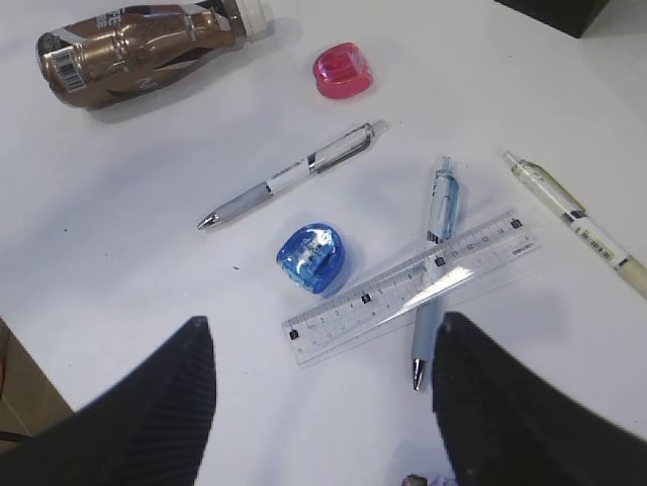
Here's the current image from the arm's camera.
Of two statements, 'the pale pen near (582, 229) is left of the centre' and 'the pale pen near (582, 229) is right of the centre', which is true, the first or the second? The second
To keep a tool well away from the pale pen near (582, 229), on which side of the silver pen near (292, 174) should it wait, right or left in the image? Left
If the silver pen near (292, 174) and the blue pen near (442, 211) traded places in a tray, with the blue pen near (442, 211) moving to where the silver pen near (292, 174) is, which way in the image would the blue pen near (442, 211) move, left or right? Left
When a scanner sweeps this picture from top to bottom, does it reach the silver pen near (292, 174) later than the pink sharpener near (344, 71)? Yes
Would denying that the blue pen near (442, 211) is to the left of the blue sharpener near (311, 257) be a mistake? No
